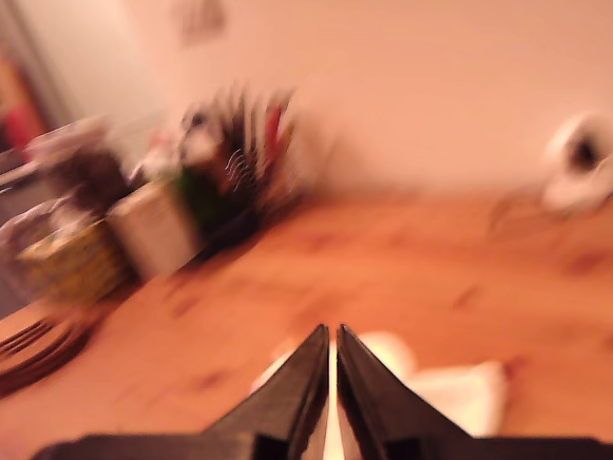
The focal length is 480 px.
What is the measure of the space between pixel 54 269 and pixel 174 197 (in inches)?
9.59

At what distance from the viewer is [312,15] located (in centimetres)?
87.4

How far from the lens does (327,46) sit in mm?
888

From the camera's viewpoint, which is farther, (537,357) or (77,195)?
(77,195)

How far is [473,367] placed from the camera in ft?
1.518

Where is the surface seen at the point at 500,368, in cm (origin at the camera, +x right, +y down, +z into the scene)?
(18.4, 13.2, 45.0)

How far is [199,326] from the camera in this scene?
70.5cm

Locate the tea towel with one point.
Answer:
[461,389]

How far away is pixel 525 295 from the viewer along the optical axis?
0.534 meters

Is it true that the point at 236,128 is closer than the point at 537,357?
No

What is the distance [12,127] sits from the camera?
2830 mm

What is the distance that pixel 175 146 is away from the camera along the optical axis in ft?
3.396

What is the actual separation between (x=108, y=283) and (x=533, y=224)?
29.76 inches

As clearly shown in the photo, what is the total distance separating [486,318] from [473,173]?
14.95 inches

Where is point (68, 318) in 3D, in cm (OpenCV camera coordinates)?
(-39.3, 14.6, 81.0)

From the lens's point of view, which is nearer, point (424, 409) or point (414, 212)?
point (424, 409)

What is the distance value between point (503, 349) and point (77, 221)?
30.76 inches

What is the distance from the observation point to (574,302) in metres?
0.500
